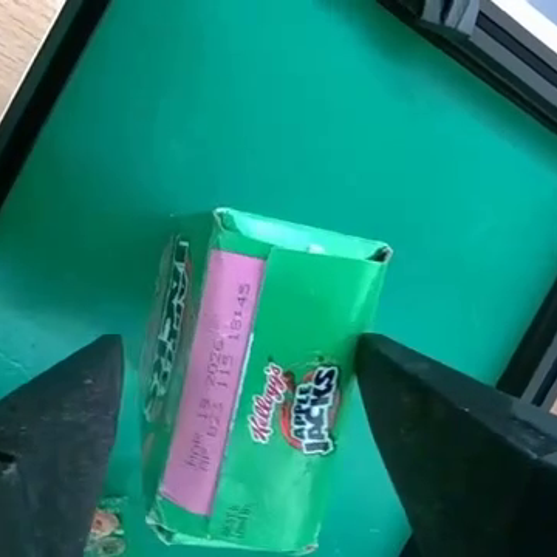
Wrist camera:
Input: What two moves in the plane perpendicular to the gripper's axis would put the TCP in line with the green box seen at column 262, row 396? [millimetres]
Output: right 1; down 3
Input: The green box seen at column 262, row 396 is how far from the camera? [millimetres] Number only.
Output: 103
